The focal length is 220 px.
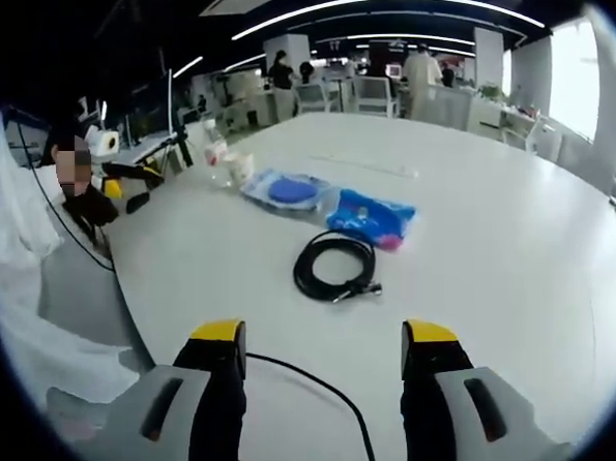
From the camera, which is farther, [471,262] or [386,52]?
[386,52]

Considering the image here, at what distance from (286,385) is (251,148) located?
76.2cm

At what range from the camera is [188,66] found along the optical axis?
3576mm

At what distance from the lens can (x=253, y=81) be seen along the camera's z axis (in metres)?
4.303

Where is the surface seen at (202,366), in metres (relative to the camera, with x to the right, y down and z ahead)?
(-0.042, 0.053, 0.066)

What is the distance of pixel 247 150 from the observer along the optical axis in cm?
74.5

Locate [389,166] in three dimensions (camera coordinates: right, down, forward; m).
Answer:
(0.201, -0.157, 0.499)

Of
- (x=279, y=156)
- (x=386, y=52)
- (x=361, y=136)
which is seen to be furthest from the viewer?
(x=386, y=52)

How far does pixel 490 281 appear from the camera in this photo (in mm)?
220

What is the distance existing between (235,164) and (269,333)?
361mm

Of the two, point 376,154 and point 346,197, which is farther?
point 376,154

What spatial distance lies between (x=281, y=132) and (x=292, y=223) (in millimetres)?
646

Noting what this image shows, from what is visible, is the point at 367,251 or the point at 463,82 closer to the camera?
the point at 367,251

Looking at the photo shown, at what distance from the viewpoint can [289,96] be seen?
3.135 m

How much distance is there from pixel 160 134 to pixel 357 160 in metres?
0.731

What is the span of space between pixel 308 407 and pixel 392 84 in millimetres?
2948

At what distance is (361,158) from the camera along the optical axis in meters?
0.552

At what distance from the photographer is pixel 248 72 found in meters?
4.199

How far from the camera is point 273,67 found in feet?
9.497

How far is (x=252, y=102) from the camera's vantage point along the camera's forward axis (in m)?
4.011

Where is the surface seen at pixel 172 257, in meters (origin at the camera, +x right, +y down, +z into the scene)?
(-0.255, 0.053, 0.352)

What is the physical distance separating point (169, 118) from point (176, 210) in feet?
1.199

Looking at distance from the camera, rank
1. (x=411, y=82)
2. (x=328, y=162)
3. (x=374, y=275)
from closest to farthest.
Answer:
(x=374, y=275) → (x=328, y=162) → (x=411, y=82)
